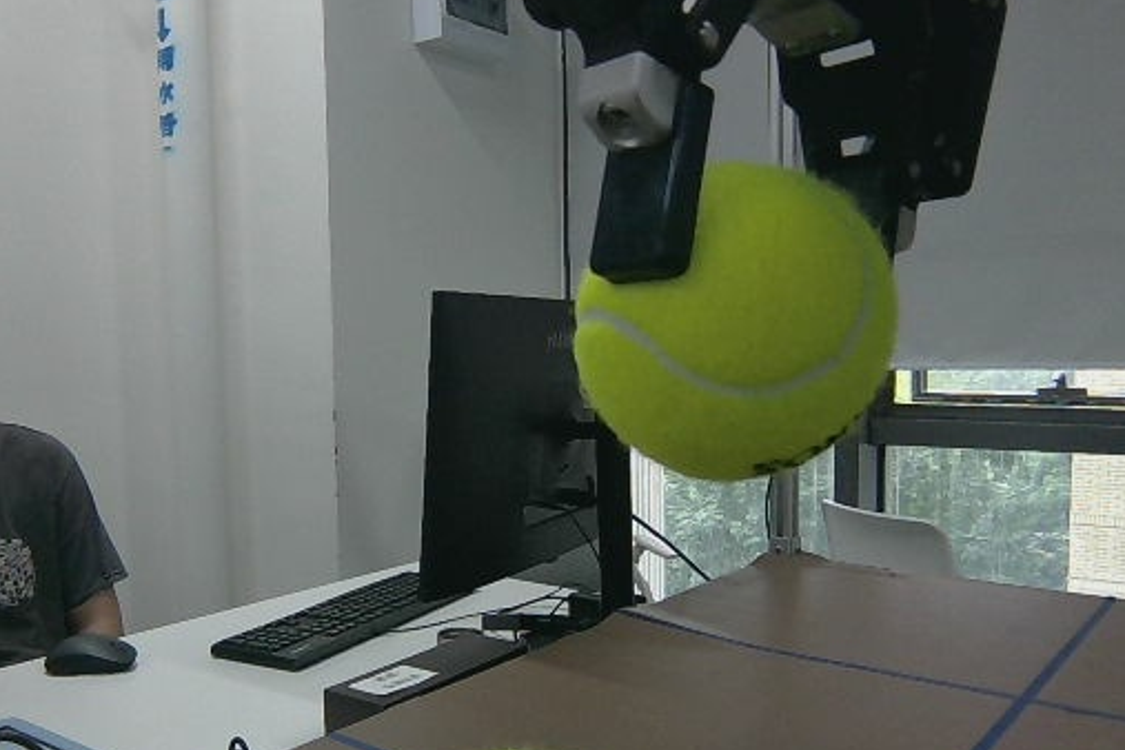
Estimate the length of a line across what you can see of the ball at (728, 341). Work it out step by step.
Actual span ≈ 6.7 cm
Edges: (619, 437), (866, 221)
Span in the image = √((866 − 619)² + (437 − 221)²) = 328 px
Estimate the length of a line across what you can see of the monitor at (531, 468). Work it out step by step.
Actual span ≈ 31.6 cm
Edges: (527, 570), (539, 299)
Span in the image = √((539 − 527)² + (570 − 299)²) = 271 px
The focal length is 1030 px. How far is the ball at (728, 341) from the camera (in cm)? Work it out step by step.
Depth = focal length × actual span / span in the image = 1030 × 6.7 / 328 = 21.0 cm
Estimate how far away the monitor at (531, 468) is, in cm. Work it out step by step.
Depth = focal length × actual span / span in the image = 1030 × 31.6 / 271 = 120.1 cm
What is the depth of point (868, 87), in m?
0.252
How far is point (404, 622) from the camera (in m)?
1.449
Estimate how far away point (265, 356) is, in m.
2.547
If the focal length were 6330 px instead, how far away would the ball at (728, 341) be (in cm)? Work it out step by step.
Depth = focal length × actual span / span in the image = 6330 × 6.7 / 328 = 129.3 cm
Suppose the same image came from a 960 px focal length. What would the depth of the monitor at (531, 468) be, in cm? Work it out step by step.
Depth = focal length × actual span / span in the image = 960 × 31.6 / 271 = 111.9 cm
